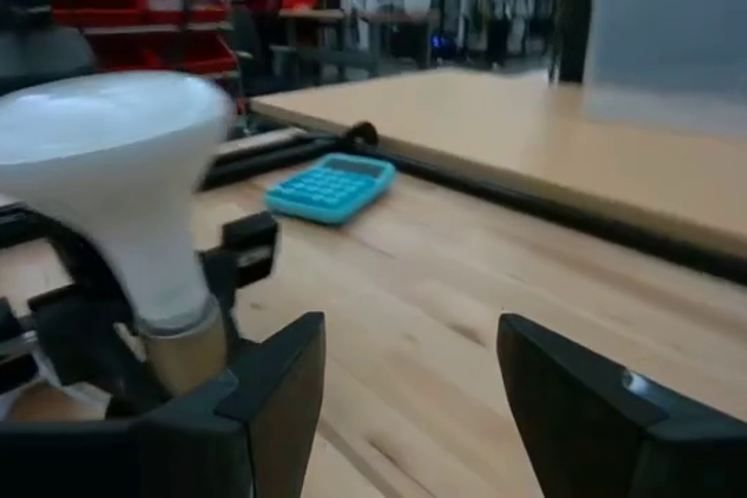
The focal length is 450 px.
Robot, is the bulb at [91, 145] under 30 cm from your finger tips?
[A] Yes
[B] No
[A] Yes
how far ahead of the gripper tips is the blue calculator along its axis
[A] 19.9 cm
[B] 39.9 cm
[C] 14.1 cm
[D] 28.2 cm
[B] 39.9 cm
side-to-side offset of the blue calculator from fingertips
[A] left: 6.7 cm
[B] right: 6.7 cm
[A] left: 6.7 cm
